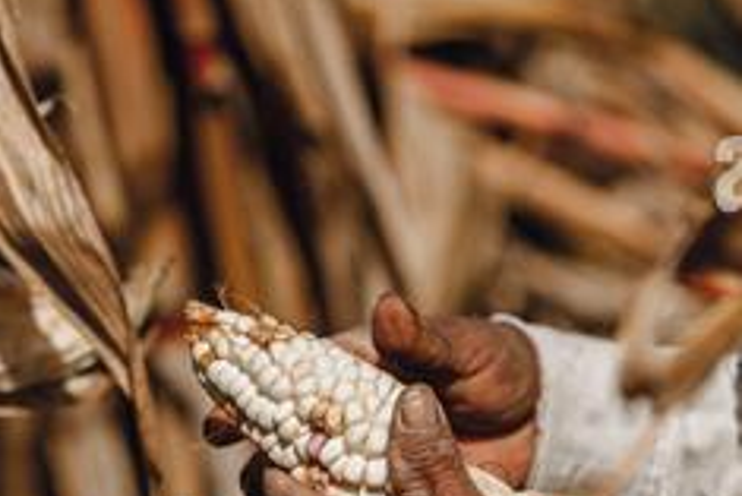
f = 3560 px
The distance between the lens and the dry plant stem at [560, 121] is 258.0 cm.
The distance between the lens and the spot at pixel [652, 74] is 261.4 cm.
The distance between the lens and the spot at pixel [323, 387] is 167.1 cm.
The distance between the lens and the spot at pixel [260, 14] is 220.2 cm.
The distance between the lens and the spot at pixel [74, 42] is 219.5 cm.
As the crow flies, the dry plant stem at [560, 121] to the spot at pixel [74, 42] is 50.8 cm.
